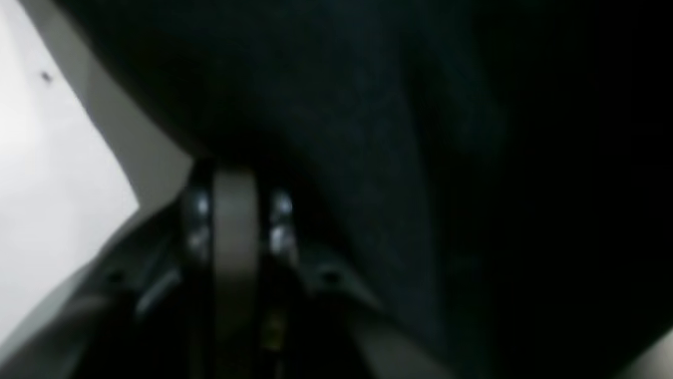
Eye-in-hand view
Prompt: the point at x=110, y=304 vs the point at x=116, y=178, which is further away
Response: the point at x=116, y=178

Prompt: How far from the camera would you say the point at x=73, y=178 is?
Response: about 106 mm

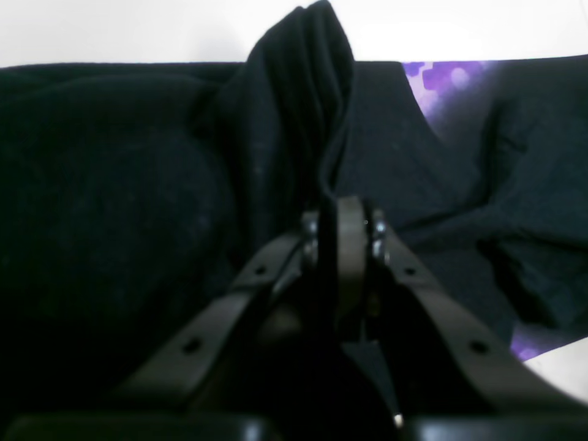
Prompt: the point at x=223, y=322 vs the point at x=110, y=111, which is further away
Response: the point at x=110, y=111

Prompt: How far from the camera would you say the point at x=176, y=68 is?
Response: about 156 mm

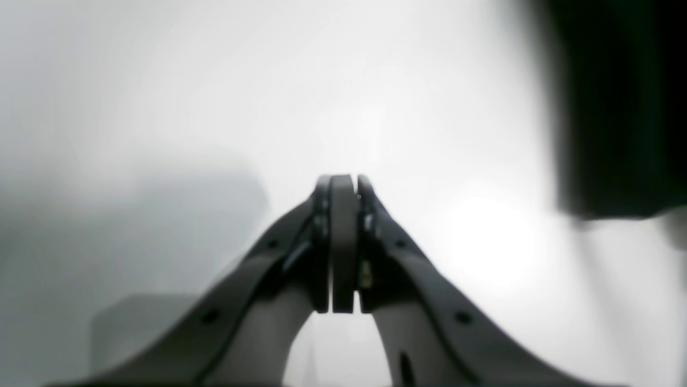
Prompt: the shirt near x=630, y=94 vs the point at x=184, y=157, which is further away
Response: the shirt near x=630, y=94

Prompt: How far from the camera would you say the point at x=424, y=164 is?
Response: about 183 mm

